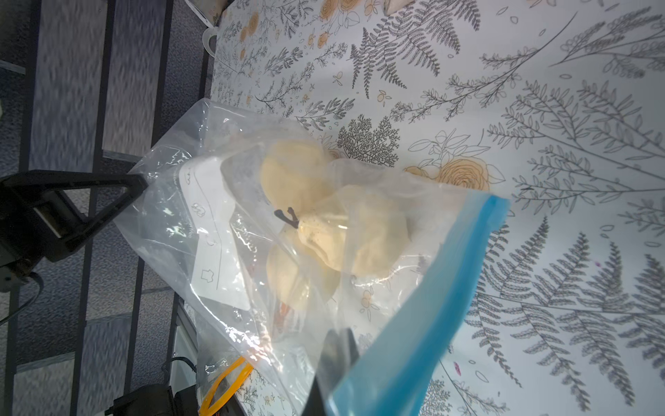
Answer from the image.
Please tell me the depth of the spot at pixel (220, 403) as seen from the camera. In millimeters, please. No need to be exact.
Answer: approx. 394 mm
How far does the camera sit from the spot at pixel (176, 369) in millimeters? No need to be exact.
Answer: approx. 619 mm
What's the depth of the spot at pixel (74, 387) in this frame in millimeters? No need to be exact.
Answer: approx. 530 mm
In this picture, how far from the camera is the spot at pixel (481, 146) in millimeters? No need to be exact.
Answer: approx. 175 mm
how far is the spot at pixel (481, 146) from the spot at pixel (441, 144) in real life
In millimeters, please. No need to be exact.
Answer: approx. 29 mm
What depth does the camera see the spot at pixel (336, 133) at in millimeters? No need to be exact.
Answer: approx. 278 mm
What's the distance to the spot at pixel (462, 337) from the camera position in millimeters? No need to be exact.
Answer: approx. 174 mm
